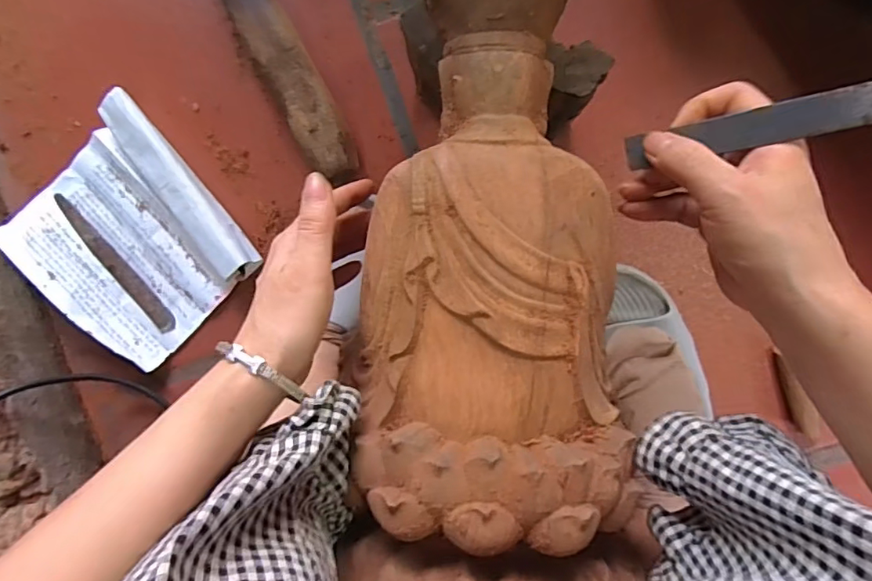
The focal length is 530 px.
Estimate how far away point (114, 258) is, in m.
0.537
